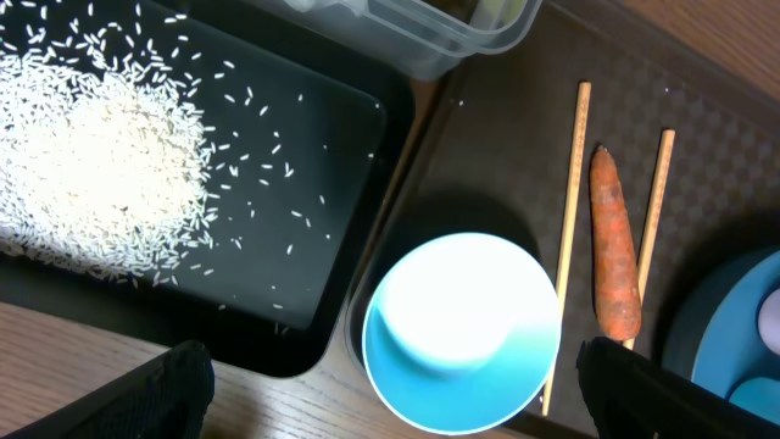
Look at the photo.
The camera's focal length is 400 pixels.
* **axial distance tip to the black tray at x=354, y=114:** 0.185 m
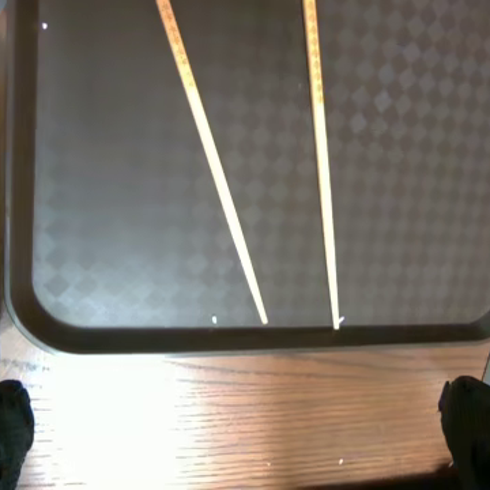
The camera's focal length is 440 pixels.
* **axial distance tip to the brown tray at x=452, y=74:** 0.281 m
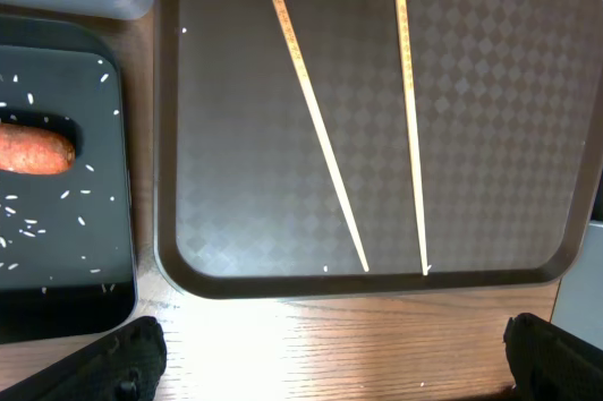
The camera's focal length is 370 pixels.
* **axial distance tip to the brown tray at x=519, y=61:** 0.278 m
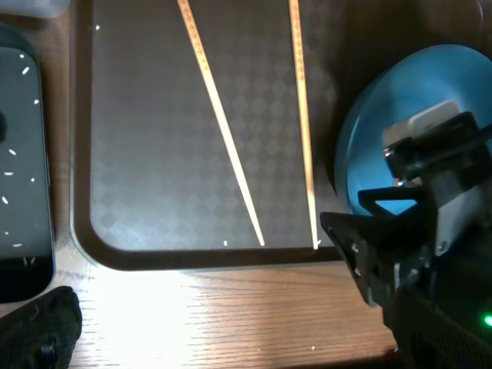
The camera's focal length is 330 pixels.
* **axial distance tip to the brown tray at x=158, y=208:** 0.178 m
